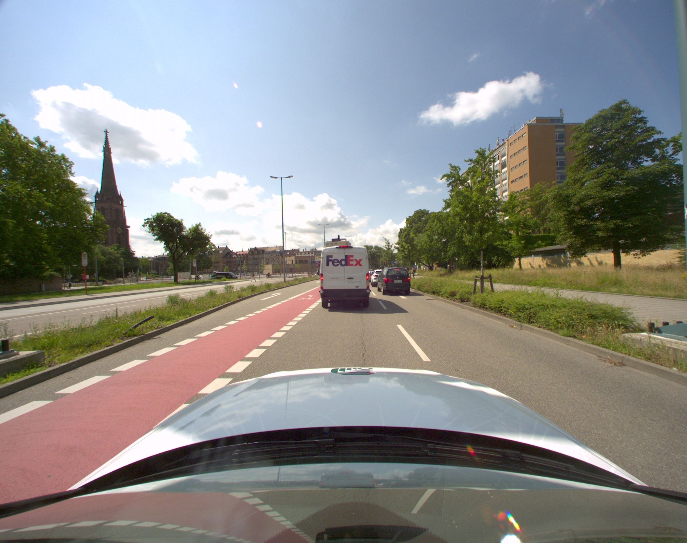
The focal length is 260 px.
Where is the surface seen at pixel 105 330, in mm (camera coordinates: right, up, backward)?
(-5451, -1345, -5762)

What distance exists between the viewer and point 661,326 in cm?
424

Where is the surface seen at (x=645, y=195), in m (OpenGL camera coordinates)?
(17.39, 4.32, -15.02)

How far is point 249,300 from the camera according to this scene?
14315mm

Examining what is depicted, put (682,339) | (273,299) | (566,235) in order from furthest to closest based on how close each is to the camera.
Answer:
(566,235) → (273,299) → (682,339)

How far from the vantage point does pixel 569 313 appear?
5.57 metres

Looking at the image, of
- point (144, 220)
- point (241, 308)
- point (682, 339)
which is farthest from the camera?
point (144, 220)

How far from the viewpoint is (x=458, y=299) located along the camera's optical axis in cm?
1172

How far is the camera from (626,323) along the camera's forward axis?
583 centimetres

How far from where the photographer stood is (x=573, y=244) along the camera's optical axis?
1900 centimetres

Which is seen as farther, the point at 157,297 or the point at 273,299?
the point at 157,297

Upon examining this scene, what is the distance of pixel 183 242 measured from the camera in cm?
3967

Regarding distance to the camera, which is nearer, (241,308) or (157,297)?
(241,308)

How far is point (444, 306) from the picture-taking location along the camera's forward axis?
1065 cm

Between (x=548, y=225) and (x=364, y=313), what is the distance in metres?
18.9

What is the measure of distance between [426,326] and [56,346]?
311 inches

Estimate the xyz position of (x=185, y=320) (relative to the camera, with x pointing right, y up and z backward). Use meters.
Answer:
(-4.94, -1.52, -7.78)

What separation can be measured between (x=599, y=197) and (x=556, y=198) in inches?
102

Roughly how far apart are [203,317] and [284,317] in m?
2.77

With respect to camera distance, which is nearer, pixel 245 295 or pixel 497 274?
pixel 245 295

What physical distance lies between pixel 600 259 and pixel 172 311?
122 ft

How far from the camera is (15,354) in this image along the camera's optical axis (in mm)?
3852

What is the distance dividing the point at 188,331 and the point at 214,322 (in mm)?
1221
